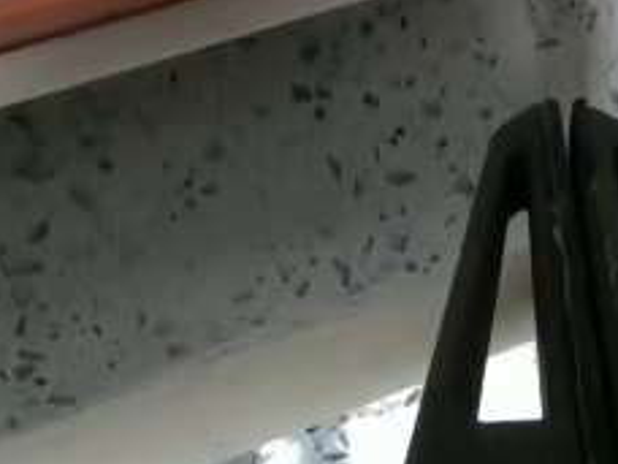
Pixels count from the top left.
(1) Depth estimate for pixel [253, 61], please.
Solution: about 0.145 m
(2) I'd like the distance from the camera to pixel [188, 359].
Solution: about 0.154 m
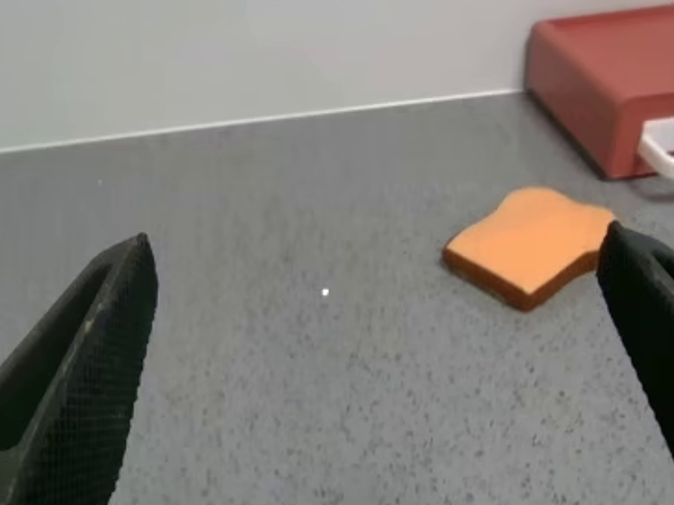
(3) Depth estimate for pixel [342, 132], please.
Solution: about 0.665 m
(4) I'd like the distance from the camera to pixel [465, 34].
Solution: about 0.666 m
